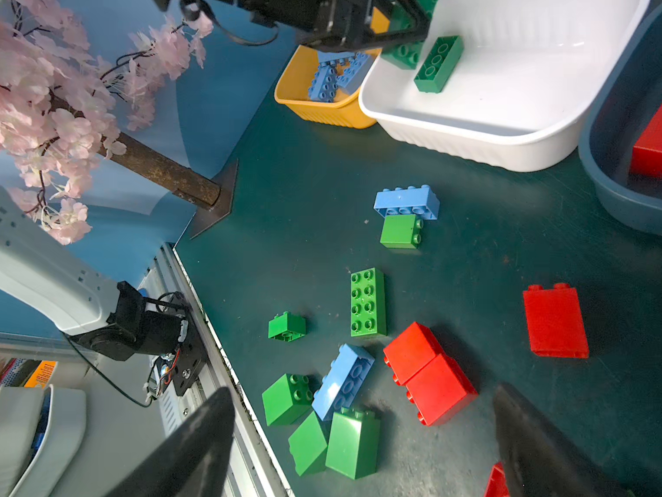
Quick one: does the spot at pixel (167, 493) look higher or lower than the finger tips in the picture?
The spot at pixel (167, 493) is lower in the picture.
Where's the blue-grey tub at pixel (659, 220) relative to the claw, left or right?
Right, that's it.
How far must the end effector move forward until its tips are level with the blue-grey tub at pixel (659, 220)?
9.4 cm from the fingertips.
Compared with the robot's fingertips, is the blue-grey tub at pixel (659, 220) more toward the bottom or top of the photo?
The blue-grey tub at pixel (659, 220) is closer to the top edge than the robot's fingertips.
